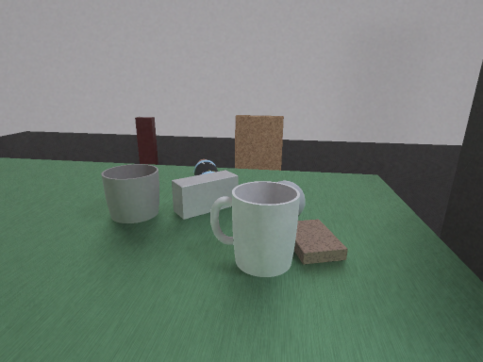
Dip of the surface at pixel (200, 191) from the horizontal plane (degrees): 90°
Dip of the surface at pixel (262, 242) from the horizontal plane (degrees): 88°
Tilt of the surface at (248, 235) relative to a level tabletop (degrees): 88°
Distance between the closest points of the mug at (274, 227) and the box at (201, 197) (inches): 4.1 in
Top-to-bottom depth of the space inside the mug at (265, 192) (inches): 3.3 in
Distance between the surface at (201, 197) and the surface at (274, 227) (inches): 7.5 in
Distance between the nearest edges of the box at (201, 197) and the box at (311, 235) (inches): 4.5 in
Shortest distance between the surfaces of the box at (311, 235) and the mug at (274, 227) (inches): 0.3 in
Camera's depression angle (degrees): 18°
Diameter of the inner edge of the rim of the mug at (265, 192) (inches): 2.7 in
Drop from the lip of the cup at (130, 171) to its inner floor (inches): 2.7 in
